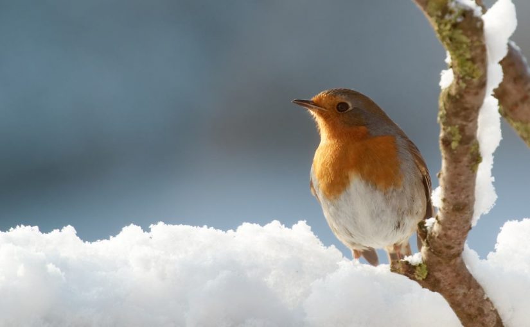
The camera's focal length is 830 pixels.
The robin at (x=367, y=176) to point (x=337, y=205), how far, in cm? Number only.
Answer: 2.9
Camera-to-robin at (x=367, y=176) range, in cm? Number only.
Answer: 47.3
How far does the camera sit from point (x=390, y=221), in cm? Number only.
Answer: 48.9
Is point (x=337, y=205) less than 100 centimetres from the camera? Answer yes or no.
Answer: yes
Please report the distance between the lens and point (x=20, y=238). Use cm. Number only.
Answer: 38.3
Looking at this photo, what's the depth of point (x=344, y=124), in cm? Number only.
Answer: 48.8
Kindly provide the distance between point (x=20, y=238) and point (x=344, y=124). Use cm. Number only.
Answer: 20.0
